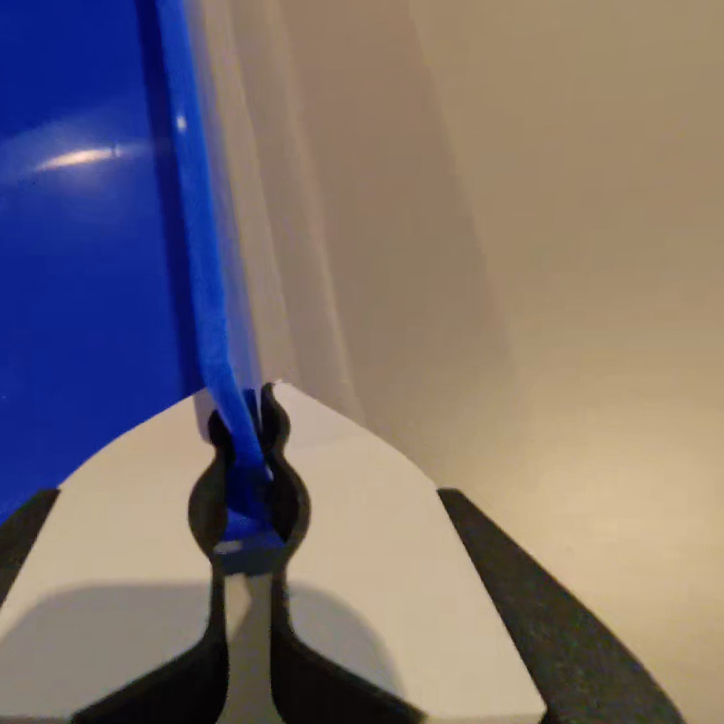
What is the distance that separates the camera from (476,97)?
0.738 ft

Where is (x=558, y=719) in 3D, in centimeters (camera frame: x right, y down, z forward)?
(2.1, 3.9, 6.5)

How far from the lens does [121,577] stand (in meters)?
0.072

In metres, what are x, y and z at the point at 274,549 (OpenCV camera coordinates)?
(-0.027, 0.056, 0.168)

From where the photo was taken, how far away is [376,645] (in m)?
0.069

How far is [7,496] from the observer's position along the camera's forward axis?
0.183 metres

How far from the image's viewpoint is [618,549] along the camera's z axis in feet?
0.542

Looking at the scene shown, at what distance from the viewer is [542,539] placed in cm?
16.7

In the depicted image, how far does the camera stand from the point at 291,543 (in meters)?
0.101

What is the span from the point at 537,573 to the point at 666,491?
10.1 centimetres

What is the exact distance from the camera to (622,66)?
0.224m

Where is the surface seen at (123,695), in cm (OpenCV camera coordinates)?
(-2.6, 3.7, 5.7)

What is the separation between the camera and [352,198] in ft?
0.702
